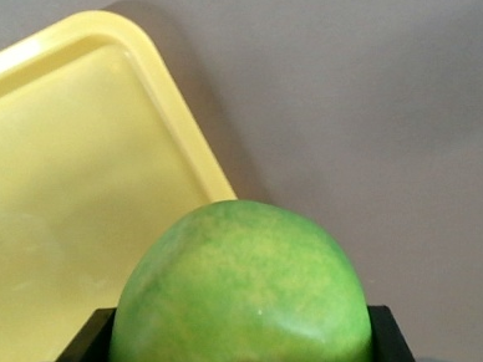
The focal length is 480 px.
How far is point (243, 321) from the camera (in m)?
0.123
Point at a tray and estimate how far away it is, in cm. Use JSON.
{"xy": [29, 176], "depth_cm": 33.9}
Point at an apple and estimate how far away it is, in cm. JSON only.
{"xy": [242, 336], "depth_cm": 12.2}
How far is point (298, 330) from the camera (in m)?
0.124
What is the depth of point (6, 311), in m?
0.378
